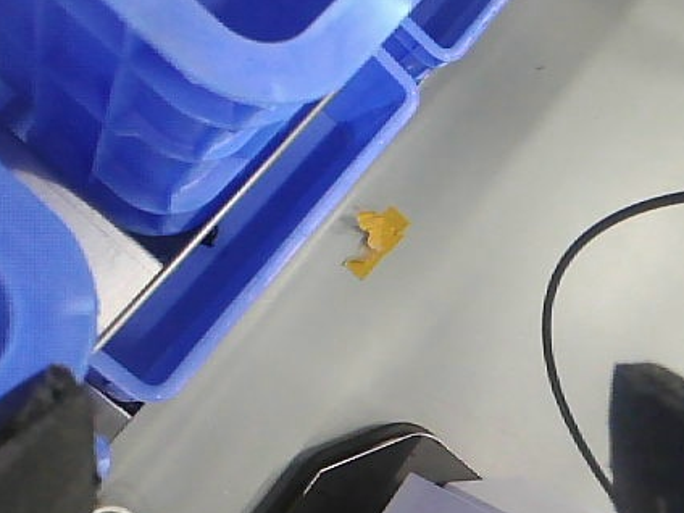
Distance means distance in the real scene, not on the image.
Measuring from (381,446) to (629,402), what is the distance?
0.930 m

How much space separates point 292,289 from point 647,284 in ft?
1.745

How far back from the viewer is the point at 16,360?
15.1 cm

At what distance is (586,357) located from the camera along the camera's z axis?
3.761 ft

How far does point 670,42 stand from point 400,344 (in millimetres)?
695

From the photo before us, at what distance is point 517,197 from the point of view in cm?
120.1

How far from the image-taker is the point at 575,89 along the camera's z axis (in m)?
1.259

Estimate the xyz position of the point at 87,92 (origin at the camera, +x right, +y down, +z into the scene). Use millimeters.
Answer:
(-76, -49, 239)

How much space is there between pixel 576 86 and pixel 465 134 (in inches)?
8.34

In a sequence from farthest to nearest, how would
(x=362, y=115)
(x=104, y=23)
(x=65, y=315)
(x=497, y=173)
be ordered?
(x=497, y=173), (x=362, y=115), (x=104, y=23), (x=65, y=315)

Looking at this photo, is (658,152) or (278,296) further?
(658,152)

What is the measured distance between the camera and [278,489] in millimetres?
1041

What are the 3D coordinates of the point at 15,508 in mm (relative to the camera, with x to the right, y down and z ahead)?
(-37, 29, 93)

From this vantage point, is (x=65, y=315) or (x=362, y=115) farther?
(x=362, y=115)

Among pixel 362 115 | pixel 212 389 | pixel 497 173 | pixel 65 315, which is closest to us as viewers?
pixel 65 315

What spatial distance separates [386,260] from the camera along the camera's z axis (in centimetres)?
115.0

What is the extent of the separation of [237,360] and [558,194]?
0.546 meters

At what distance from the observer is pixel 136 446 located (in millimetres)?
1013

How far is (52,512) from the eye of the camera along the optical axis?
0.102m

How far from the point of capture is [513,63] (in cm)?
124.4

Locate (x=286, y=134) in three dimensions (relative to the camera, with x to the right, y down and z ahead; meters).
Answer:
(-0.025, -0.054, 0.354)

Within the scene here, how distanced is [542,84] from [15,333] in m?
1.194
